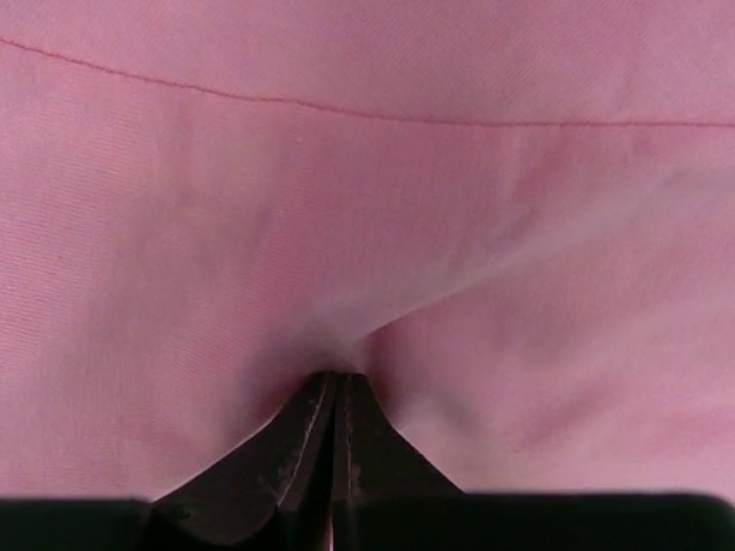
Q1. Range to pixel (337, 148) (inches)?
A1. around 4.9in

Q2. Next, the distance between pixel (81, 54) and pixel (313, 220). Answer in inches.
A2. around 1.9in

Q3. How far from pixel (382, 16) is pixel (337, 148) (inches)?
A3. around 0.9in

Q4. how far between pixel (232, 206) and pixel (404, 191)
Answer in inches.
A4. around 1.3in

Q5. How far is pixel (232, 206) from where the picture was taken (inches)?
A5. around 5.0in

